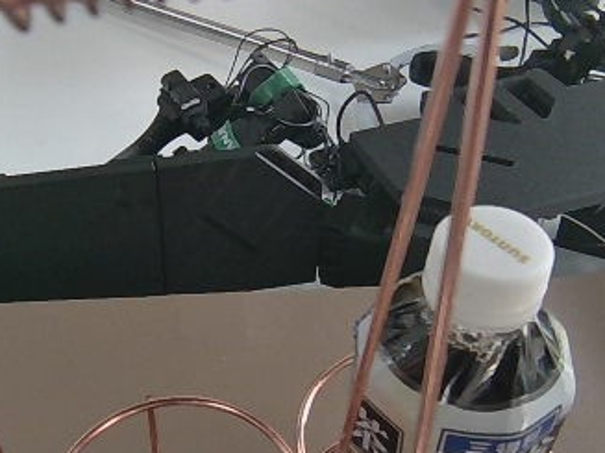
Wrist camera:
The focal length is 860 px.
**Question:** is the camera less than 10 in away from the spot at 263,333
**Answer:** nope

**Question:** What is the depth value of the spot at 480,381? Answer in a sentence.
**Answer:** It's 9.4 in away.

**Question:** At what distance from the camera does the spot at 537,307 appear? Tell me briefly.
**Answer:** Maybe 9.2 in.

**Question:** Given the spot at 106,270 and the spot at 15,429, return the one farther from the camera. Answer in a sentence.
**Answer:** The spot at 106,270 is deeper.

**Question:** Which of the spot at 19,435 or the spot at 383,280 is the shorter distance from the camera? Answer in a sentence.
**Answer:** Pretty sure it's the spot at 383,280.

